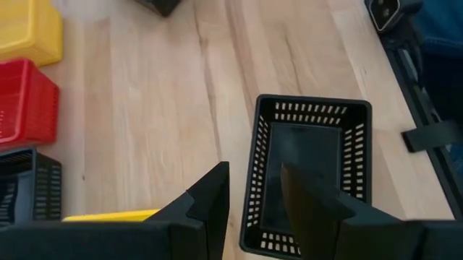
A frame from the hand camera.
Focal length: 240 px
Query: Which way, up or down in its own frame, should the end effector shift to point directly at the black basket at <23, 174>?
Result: down
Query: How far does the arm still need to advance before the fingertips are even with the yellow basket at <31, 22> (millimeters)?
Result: 245 mm
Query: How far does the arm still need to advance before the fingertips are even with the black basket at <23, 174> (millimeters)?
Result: 182 mm
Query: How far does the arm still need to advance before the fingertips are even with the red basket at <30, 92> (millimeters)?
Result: 195 mm
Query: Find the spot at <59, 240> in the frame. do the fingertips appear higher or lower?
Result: higher
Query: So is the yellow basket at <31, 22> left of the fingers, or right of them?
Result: left
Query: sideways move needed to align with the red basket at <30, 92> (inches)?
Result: 10.6 in to the left
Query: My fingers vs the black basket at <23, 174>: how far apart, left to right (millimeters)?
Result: 299 mm to the left
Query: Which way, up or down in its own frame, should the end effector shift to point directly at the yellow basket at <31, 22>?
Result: up
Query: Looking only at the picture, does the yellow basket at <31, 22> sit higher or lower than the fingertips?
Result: higher
